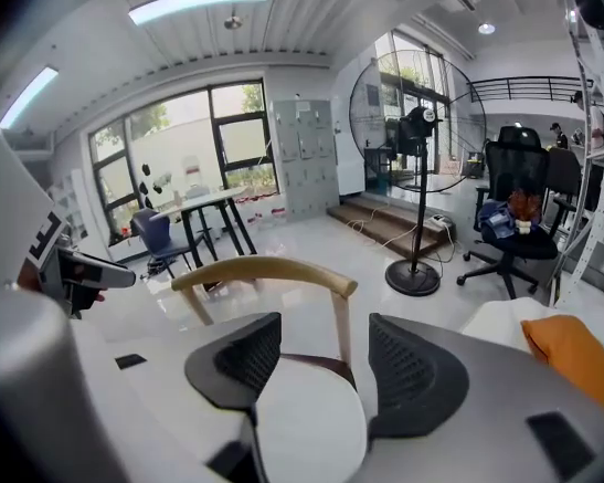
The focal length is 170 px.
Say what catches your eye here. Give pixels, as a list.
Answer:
- cushion (304, 439)

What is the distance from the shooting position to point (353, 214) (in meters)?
2.470

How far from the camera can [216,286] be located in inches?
61.52

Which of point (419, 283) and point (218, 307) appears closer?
point (419, 283)

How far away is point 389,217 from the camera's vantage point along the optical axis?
1.979m

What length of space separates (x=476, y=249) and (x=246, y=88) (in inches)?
171.79

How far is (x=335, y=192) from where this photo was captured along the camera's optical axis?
9.776 feet

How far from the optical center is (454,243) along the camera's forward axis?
4.598 ft

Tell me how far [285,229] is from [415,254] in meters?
2.005

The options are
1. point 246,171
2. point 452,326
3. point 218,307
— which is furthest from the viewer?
point 246,171

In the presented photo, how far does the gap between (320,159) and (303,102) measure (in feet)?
3.290

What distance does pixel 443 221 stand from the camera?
140.8 centimetres

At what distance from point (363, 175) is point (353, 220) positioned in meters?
1.288

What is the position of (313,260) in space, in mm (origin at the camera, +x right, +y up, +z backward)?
(112, -195, -1724)

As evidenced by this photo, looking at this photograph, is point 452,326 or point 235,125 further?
point 235,125

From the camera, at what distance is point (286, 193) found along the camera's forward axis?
2.739 meters

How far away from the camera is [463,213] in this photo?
1294 millimetres

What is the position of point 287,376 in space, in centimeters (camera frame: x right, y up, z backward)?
(-4.3, -33.0, -35.7)
